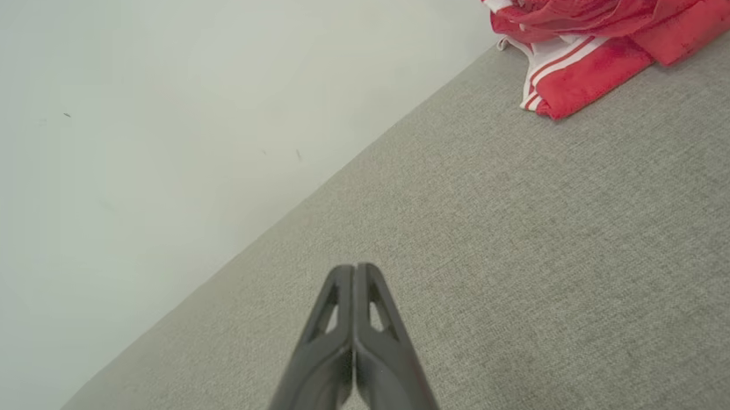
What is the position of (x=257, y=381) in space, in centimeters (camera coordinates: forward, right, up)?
(27.6, -7.2, -11.8)

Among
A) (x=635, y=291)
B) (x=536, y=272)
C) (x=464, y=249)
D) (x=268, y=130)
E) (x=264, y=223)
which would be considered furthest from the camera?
(x=264, y=223)

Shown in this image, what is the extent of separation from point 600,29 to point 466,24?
1.143ft

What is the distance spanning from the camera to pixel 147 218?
26.39 inches

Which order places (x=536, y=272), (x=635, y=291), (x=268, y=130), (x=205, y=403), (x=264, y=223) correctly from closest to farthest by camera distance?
(x=635, y=291) → (x=536, y=272) → (x=205, y=403) → (x=268, y=130) → (x=264, y=223)

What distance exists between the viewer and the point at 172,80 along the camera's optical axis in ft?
1.93

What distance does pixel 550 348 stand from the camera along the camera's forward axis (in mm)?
170

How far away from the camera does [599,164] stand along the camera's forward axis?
0.22 meters

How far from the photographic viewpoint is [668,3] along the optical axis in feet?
0.73

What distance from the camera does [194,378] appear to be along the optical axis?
0.33 meters

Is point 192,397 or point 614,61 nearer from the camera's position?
point 614,61

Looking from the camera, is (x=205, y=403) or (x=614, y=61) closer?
(x=614, y=61)

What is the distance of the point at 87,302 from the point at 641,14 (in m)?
0.85

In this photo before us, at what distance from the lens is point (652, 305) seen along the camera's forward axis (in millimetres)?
158

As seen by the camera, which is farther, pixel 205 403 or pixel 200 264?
pixel 200 264

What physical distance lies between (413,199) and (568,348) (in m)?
0.16

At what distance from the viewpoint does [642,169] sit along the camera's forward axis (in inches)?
8.00

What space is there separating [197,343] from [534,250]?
1.009 ft

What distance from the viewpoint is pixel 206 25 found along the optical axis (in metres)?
0.56

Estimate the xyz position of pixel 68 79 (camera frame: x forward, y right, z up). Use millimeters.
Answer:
(579, -383, 161)

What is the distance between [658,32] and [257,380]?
12.20 inches

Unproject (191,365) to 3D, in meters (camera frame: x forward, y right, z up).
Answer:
(0.354, -0.149, -0.137)

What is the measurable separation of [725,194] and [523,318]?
0.09 metres
